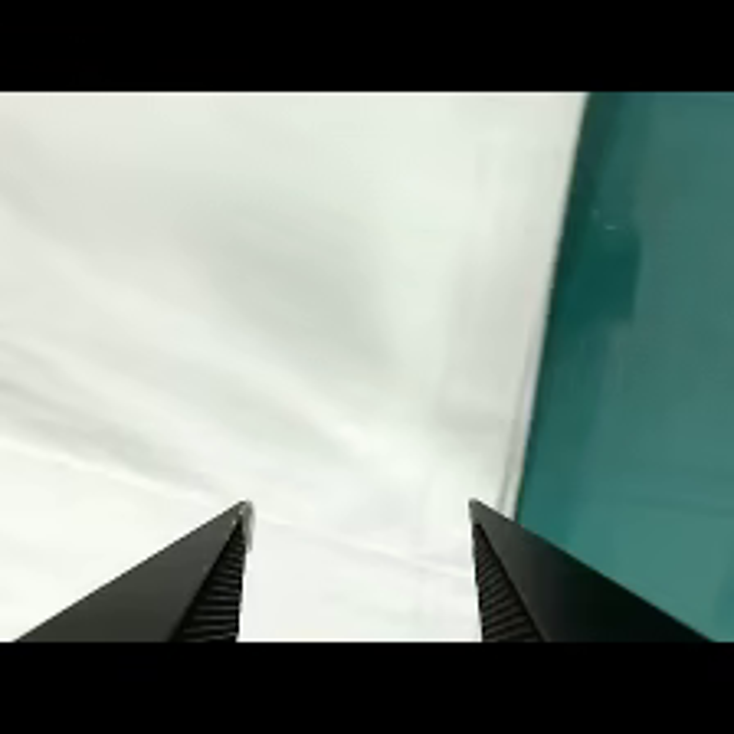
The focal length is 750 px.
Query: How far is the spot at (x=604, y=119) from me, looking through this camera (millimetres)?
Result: 191 mm.
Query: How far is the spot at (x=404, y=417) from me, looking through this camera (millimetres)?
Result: 240 mm.
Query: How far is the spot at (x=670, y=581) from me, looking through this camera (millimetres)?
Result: 247 mm.
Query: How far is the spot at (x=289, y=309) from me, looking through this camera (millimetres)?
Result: 231 mm.
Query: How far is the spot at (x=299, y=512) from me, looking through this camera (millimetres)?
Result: 263 mm.
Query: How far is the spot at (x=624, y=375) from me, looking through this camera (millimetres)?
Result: 219 mm.
